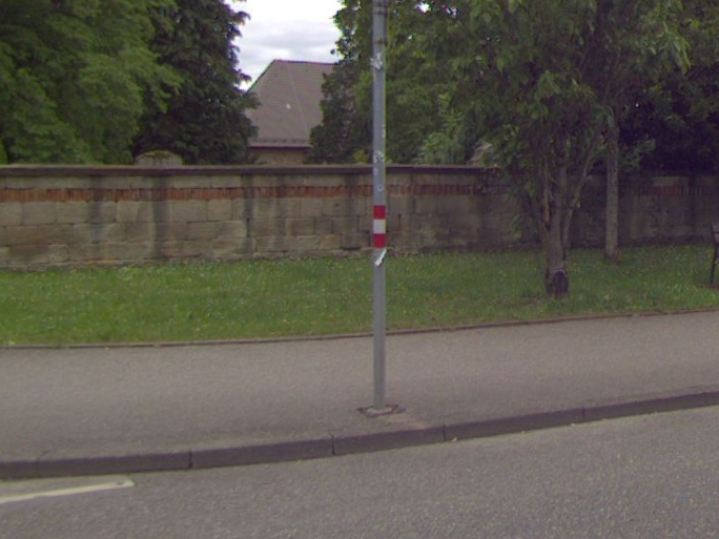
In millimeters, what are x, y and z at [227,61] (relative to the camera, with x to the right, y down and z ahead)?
(-6333, -9918, 52770)

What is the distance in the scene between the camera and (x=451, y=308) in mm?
10272

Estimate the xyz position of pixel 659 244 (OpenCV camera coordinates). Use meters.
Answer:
(4.80, -0.34, 16.19)

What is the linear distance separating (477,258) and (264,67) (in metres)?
67.4

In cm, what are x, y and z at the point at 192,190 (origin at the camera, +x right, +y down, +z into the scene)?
(-224, -108, 1515)

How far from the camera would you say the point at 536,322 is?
9.68 metres

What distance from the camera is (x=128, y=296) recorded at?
11.7 metres

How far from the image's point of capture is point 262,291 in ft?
39.6

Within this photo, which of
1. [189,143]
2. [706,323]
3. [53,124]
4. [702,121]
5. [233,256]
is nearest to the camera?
[706,323]

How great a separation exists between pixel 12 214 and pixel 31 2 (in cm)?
2364

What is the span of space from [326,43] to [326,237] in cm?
5552

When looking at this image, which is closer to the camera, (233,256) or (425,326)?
(425,326)

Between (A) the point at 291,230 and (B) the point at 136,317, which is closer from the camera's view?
(B) the point at 136,317

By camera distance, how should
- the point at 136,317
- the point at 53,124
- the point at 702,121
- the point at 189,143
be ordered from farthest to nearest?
the point at 189,143
the point at 53,124
the point at 702,121
the point at 136,317

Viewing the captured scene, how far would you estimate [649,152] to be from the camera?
1876cm

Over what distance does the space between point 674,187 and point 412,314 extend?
33.2ft

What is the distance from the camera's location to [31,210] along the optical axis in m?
14.4

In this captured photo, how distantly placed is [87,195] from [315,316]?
581 cm

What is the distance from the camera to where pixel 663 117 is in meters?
17.7

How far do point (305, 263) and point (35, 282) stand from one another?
10.5 ft

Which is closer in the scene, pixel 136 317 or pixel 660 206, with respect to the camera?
pixel 136 317

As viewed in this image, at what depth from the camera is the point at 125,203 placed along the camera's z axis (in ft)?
48.7

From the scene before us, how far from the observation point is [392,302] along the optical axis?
10.6 metres
